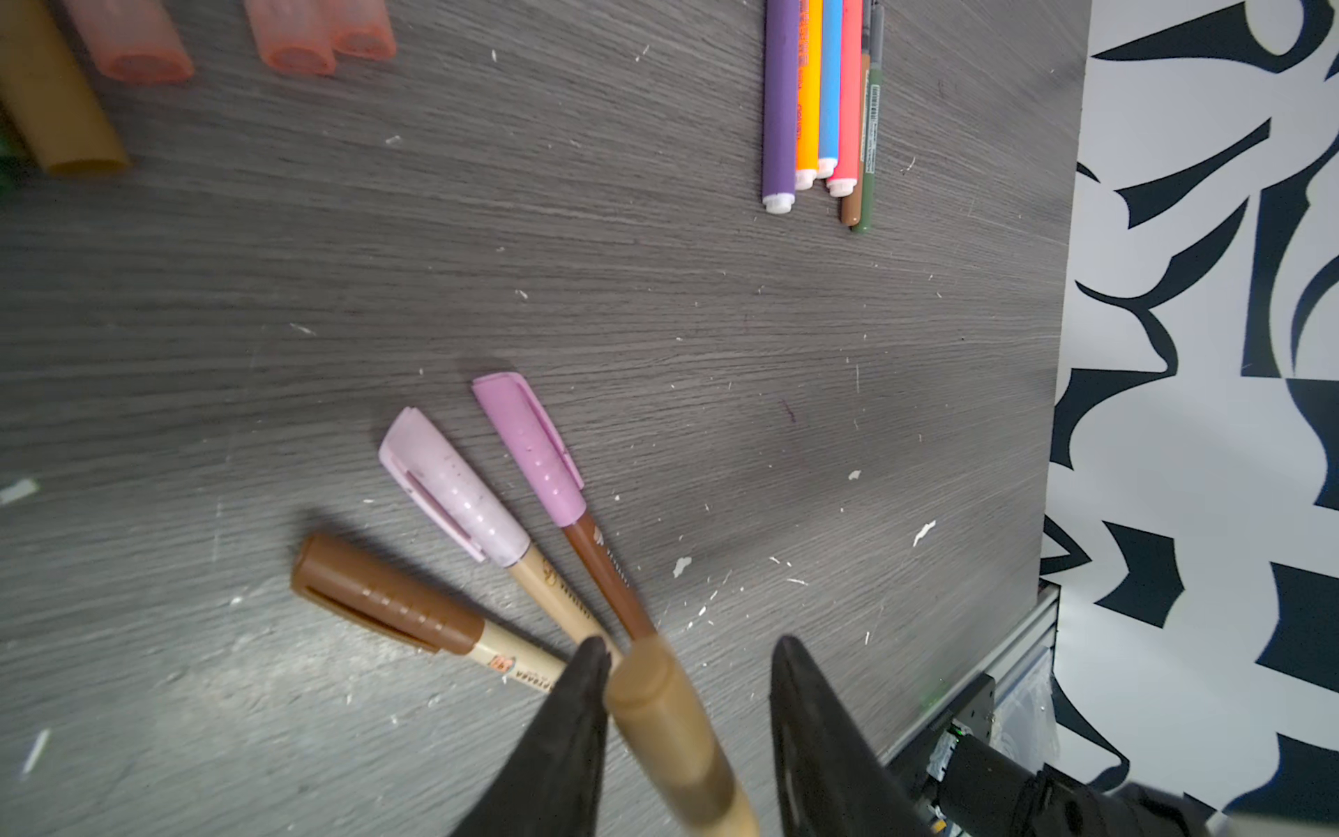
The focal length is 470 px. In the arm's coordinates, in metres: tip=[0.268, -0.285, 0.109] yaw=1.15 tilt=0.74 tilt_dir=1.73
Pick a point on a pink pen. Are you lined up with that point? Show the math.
Pink pen: pixel (420, 457)
Going straight down, the gripper lands at: (528, 538)
Error right in the picture ≈ -0.032 m
Error up in the picture ≈ 0.030 m
Picture right, in the arm's axes = (cos(yaw), sin(yaw)) = (cos(1.15), sin(1.15)) = (0.408, 0.913)
Picture up, in the arm's axes = (-sin(yaw), cos(yaw)) = (-0.913, 0.408)
Move = error right × picture right + error up × picture up = -0.032 × (0.408, 0.913) + 0.030 × (-0.913, 0.408) = (-0.040, -0.017) m
Target = tip + move = (0.268, -0.285) + (-0.040, -0.017) = (0.228, -0.302) m
Length of the move = √((-0.040)² + (-0.017)²) = 0.043 m
Lined up (within 0.02 m)? 0.043 ≥ 0.02, so no
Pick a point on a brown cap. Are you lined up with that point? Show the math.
Brown cap: pixel (351, 582)
Going straight down, the gripper lands at: (528, 538)
Error right in the picture ≈ -0.050 m
Error up in the picture ≈ -0.001 m
Picture right, in the arm's axes = (cos(yaw), sin(yaw)) = (cos(1.15), sin(1.15)) = (0.408, 0.913)
Picture up, in the arm's axes = (-sin(yaw), cos(yaw)) = (-0.913, 0.408)
Move = error right × picture right + error up × picture up = -0.050 × (0.408, 0.913) + (-0.001) × (-0.913, 0.408) = (-0.019, -0.046) m
Target = tip + move = (0.268, -0.285) + (-0.019, -0.046) = (0.249, -0.331) m
Length of the move = √((-0.019)² + (-0.046)²) = 0.050 m
Lined up (within 0.02 m)? 0.050 ≥ 0.02, so no
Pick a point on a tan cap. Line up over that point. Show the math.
Tan cap: pixel (653, 704)
Going straight down, the gripper lands at: (528, 538)
Error right in the picture ≈ -0.017 m (as if seen from straight overhead; perspective puts the point's pixel right of the landing spot)
Error up in the picture ≈ 0.010 m (as if seen from straight overhead; perspective puts the point's pixel below the landing spot)
Picture right, in the arm's axes = (cos(yaw), sin(yaw)) = (cos(1.15), sin(1.15)) = (0.408, 0.913)
Picture up, in the arm's axes = (-sin(yaw), cos(yaw)) = (-0.913, 0.408)
Move = error right × picture right + error up × picture up = -0.017 × (0.408, 0.913) + 0.010 × (-0.913, 0.408) = (-0.016, -0.011) m
Target = tip + move = (0.268, -0.285) + (-0.016, -0.011) = (0.252, -0.296) m
Length of the move = √((-0.016)² + (-0.011)²) = 0.019 m
Lined up to begin with (within 0.02 m)? 0.019 < 0.02, so yes
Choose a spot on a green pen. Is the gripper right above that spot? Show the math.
Green pen: pixel (862, 222)
Going straight down, the gripper lands at: (528, 538)
Error right in the picture ≈ 0.191 m
Error up in the picture ≈ 0.129 m
Picture right, in the arm's axes = (cos(yaw), sin(yaw)) = (cos(1.15), sin(1.15)) = (0.408, 0.913)
Picture up, in the arm's axes = (-sin(yaw), cos(yaw)) = (-0.913, 0.408)
Move = error right × picture right + error up × picture up = 0.191 × (0.408, 0.913) + 0.129 × (-0.913, 0.408) = (-0.040, 0.227) m
Target = tip + move = (0.268, -0.285) + (-0.040, 0.227) = (0.228, -0.058) m
Length of the move = √((-0.040)² + 0.227²) = 0.230 m
Lined up (within 0.02 m)? 0.230 ≥ 0.02, so no
